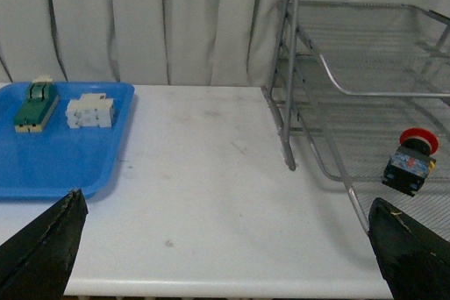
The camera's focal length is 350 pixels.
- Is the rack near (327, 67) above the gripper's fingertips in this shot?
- yes
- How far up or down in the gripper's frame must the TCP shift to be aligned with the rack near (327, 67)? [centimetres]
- 8.3 centimetres down
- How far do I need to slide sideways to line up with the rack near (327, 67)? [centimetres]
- 15.4 centimetres right
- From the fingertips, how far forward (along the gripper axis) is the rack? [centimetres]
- 31.1 centimetres
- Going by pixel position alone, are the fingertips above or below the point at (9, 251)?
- above
